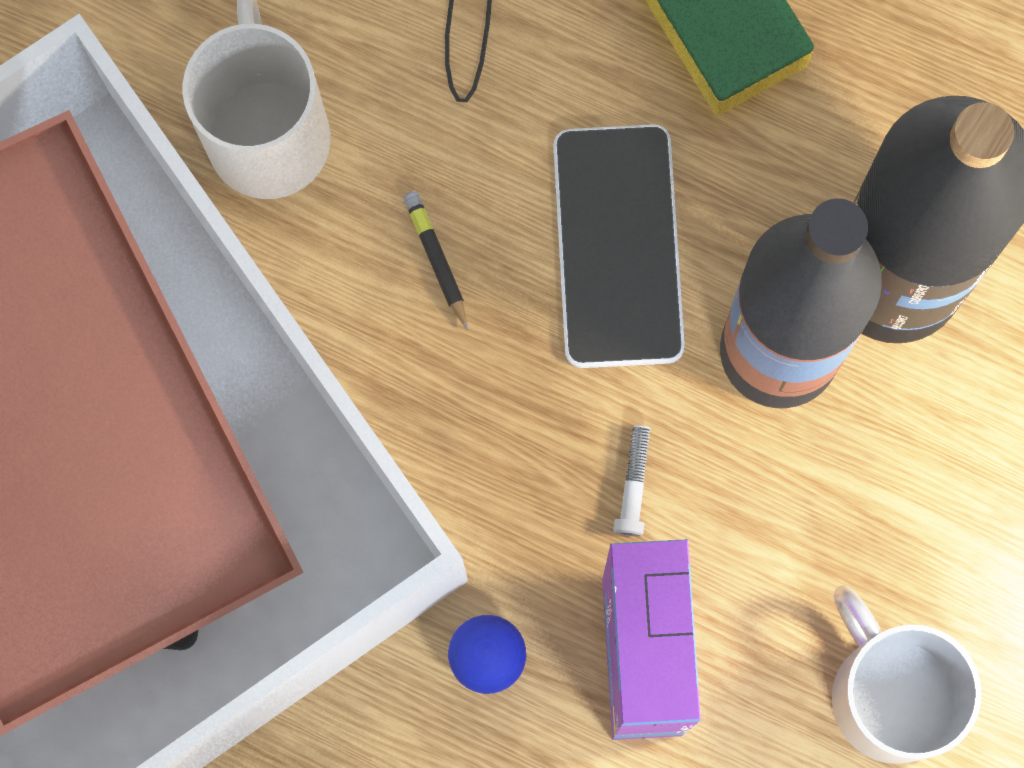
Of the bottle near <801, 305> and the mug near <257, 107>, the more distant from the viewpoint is the mug.
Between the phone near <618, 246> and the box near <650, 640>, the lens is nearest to the box.
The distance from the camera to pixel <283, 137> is 5 ft.
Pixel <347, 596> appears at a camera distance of 5 ft.
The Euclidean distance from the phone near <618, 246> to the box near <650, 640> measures 1 ft.
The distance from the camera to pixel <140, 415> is 5 ft.
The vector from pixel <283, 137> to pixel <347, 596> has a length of 1 ft.
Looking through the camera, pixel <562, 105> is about 5 ft away.
